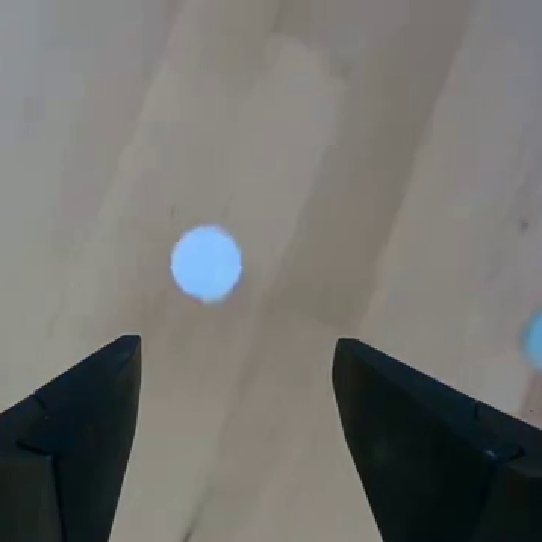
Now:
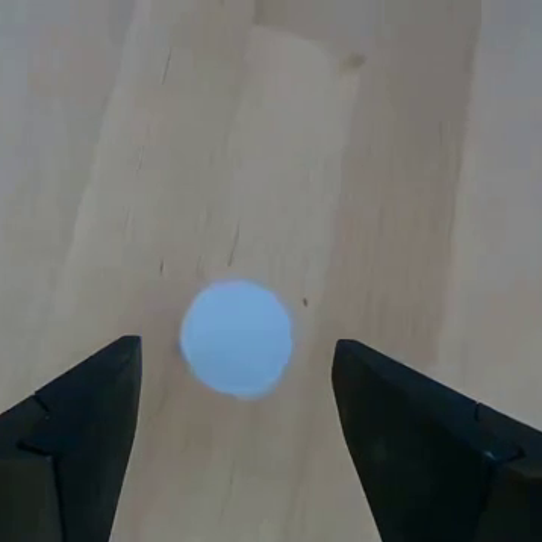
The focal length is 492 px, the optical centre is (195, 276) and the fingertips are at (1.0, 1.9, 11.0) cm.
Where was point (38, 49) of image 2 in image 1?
[99, 42]
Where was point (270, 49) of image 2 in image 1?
[278, 53]
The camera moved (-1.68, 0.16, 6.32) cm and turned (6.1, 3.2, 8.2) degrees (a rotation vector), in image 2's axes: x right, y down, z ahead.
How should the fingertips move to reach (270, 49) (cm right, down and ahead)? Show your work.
Match in image 1: (278, 53)
Lens distortion: small
With the camera's turn undone = (278, 53) rotated by (-6.1, -3.2, -8.2) degrees = (220, 107)
Parallax in y = 107 − 49 = 58 px
Pixels from centre = 107 − 276 = -169 px
Depth = (focal length × move down − pixels from centre × move ahead) / parallax = (492 × 0.16 − (-169) × 6.32) / 58 = (78.72 − (-1068.08)) / 58 = 1146.8 / 58 = 19.8 cm
Right of the camera = (x − centre x) × depth / focal length = (270 − 195) × 19.8 / 492 = 3.0 cm
Down from the camera = (y − centre y) × depth / focal length = (49 − 276) × 19.8 / 492 = -9.1 cm
From the fingertips = (right, down, depth) − fingertips = (3.0, -9.1, 19.8) − (1.0, 1.9, 11.0) = (2.0, -11.0, 8.8) cm
Would the fingertips close on that exact spot? no
